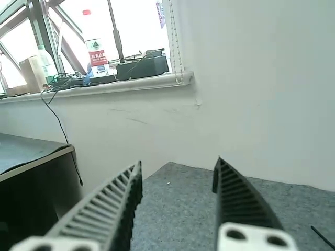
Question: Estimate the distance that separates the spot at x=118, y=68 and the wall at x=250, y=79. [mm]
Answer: Approximately 452 mm

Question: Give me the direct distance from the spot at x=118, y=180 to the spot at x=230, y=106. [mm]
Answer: Approximately 508 mm

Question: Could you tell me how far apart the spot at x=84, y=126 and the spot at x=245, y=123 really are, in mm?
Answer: Approximately 688 mm

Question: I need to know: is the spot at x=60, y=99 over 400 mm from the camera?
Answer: Yes

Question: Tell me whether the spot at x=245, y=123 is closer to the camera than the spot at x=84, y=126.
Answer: Yes

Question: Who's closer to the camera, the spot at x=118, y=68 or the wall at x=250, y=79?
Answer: The wall at x=250, y=79

